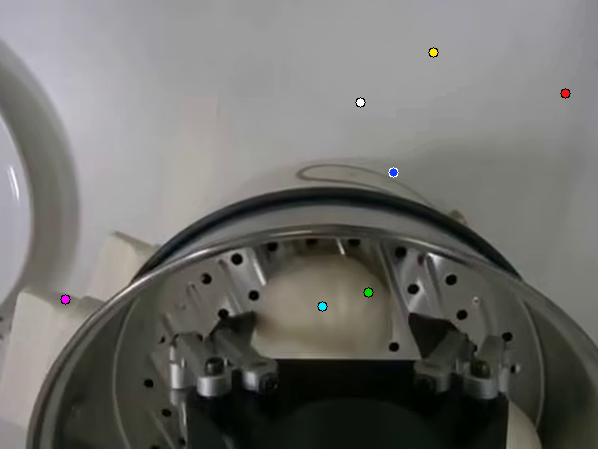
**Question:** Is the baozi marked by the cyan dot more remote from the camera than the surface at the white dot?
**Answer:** Nope

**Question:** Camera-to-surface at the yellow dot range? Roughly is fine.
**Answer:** 34 cm

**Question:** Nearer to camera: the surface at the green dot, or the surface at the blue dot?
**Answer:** The surface at the green dot

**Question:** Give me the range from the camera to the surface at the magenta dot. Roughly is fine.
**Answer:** 21 cm

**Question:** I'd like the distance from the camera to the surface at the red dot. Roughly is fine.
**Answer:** 35 cm

